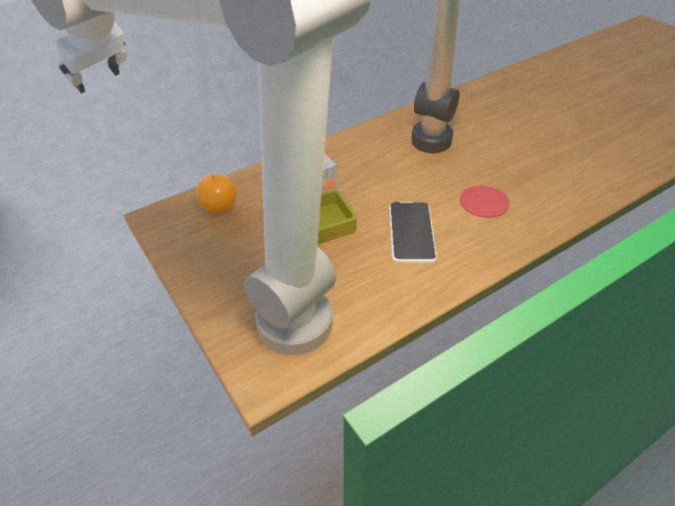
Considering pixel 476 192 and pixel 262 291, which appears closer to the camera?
pixel 262 291

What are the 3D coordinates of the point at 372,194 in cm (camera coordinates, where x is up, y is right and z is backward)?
(11.8, 6.9, -107.3)

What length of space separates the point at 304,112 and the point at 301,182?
8.9cm

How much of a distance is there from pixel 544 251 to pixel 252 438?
106.6 cm

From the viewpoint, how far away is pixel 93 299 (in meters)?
2.002

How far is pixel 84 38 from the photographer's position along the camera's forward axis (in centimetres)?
67.3

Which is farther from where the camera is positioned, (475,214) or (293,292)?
(475,214)

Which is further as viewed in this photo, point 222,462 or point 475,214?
point 222,462

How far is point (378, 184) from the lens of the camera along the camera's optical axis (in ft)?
3.596

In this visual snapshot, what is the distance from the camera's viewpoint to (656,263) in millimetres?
378

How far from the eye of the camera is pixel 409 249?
949 mm

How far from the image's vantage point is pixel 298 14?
1.354ft

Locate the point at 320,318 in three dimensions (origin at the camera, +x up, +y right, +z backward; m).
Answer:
(-0.100, -0.025, -0.808)

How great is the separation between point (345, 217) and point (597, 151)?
58.4 cm

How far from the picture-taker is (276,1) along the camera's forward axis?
1.355ft

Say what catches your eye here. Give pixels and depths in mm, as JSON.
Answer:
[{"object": "phone", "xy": [412, 233], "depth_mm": 979}, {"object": "coaster", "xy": [484, 201], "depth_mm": 1047}]

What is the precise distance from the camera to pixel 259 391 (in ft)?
2.497

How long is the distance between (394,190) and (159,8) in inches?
25.16
